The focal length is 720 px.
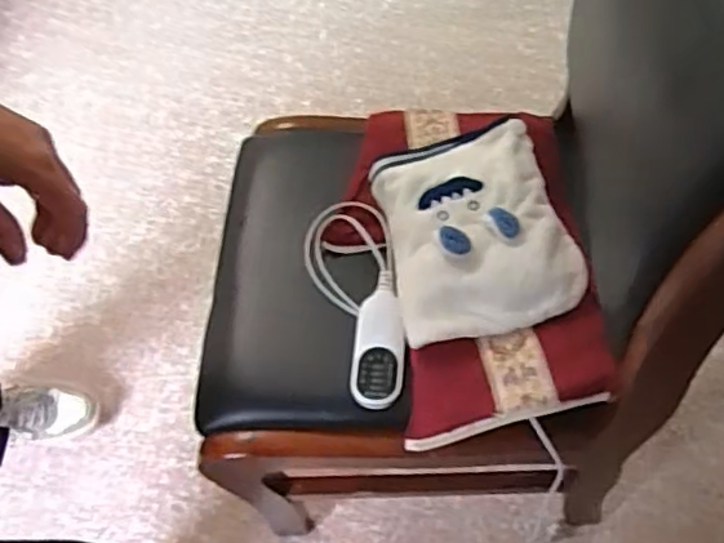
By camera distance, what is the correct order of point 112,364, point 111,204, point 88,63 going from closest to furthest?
point 112,364, point 111,204, point 88,63

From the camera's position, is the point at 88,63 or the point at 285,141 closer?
the point at 285,141

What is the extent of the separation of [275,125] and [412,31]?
0.712 metres

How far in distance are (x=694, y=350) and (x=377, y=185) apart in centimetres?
38.0

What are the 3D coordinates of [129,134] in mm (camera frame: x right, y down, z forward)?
(-451, -274, 1509)

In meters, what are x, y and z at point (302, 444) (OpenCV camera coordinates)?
(-0.055, 0.170, 0.741)

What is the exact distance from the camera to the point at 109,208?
4.692ft

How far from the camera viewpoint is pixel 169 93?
1.549m

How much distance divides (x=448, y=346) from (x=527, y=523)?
47.6 cm

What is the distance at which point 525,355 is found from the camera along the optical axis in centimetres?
69.1

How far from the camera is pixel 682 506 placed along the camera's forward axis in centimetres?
101.6

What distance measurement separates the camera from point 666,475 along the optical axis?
1038 mm

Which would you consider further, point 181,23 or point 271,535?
point 181,23

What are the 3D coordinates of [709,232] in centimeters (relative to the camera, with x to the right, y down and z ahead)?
(20.5, -2.3, 40.1)

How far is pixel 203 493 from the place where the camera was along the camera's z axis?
1150 millimetres

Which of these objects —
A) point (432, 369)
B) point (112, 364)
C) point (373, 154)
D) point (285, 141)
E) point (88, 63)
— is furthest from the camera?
point (88, 63)

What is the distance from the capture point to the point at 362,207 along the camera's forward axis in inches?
31.69

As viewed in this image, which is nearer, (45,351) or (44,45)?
(45,351)

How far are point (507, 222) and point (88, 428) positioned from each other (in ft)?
2.618

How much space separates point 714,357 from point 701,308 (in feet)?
2.362

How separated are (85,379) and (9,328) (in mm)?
181

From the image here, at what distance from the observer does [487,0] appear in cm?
152.4

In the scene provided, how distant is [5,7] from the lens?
1721mm
